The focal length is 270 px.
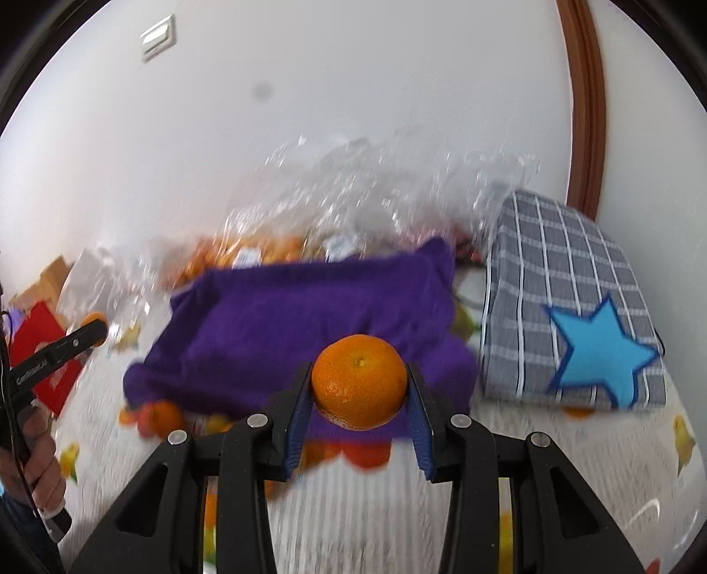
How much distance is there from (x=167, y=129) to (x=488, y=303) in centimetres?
62.5

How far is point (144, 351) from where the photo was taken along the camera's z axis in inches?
11.99

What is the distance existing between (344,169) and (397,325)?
0.268m

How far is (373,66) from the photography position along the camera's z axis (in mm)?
319

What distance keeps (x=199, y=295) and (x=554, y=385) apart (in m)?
0.436

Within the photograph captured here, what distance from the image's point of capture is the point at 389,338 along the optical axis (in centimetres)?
27.6

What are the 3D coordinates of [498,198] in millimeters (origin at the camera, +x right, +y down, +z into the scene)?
(169, -123, 283)

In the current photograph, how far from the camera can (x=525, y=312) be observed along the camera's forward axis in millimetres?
254

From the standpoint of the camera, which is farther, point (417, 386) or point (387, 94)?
point (387, 94)

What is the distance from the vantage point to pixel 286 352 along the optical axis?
28.1 centimetres

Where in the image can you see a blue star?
(605,355)

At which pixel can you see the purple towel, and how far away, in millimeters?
(282, 336), 300 millimeters

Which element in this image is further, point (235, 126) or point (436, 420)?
point (235, 126)

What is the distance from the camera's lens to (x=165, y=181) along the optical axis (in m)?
0.425

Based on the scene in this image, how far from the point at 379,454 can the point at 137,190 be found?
68.2 cm

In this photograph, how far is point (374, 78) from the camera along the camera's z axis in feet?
1.096

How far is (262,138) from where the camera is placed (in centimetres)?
39.5

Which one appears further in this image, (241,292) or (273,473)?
(241,292)

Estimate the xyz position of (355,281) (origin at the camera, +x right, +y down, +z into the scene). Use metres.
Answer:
(-0.005, -0.024, 0.351)
